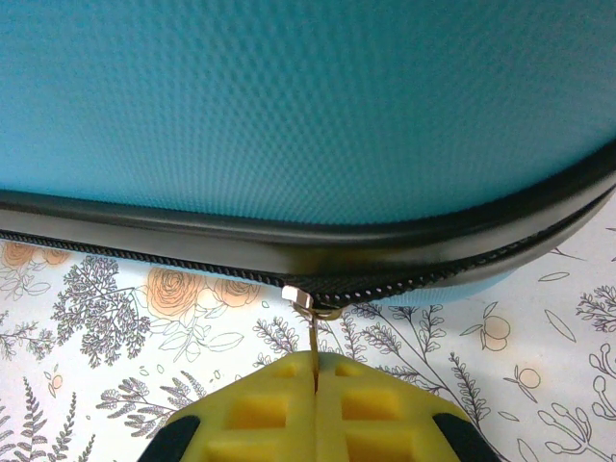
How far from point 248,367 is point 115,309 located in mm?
95

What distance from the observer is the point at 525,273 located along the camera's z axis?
0.493 ft

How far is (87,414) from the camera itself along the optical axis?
7.79 inches

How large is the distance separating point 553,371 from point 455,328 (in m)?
0.04

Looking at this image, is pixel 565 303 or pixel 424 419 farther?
pixel 565 303

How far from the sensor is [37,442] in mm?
202

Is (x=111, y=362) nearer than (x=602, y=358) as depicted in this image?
No

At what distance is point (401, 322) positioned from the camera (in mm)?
160

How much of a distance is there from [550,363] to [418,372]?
0.156 ft

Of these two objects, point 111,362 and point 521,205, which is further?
point 111,362

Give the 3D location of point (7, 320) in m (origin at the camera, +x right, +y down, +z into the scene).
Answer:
(-0.201, 0.060, 0.245)

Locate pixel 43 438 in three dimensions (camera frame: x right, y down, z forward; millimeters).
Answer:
(-145, 113, 202)

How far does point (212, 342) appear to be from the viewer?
0.616ft

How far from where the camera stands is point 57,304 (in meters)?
0.23

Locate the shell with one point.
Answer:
[308,95]

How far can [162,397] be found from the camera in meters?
0.19

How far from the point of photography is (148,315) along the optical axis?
0.21 metres

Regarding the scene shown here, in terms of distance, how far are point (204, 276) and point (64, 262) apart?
0.370 ft
